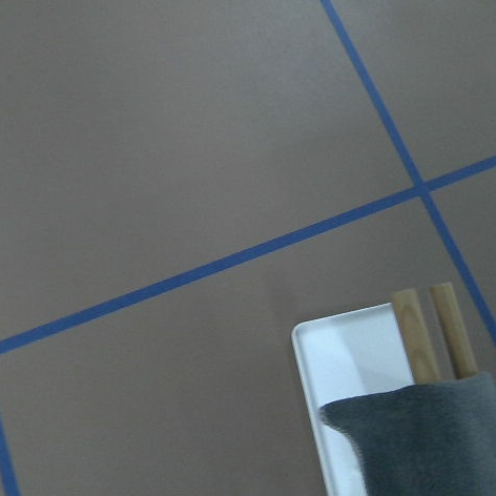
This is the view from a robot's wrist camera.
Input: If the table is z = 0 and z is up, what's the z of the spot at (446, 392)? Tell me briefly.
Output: Relative to the table, the height of the spot at (446, 392) is 14 cm.
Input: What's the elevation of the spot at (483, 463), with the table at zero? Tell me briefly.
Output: Relative to the table, the height of the spot at (483, 463) is 13 cm.
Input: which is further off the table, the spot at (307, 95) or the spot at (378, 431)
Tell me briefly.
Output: Of the spot at (307, 95) and the spot at (378, 431), the spot at (378, 431) is higher.
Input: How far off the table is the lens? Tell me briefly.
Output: The camera is 40 cm above the table.
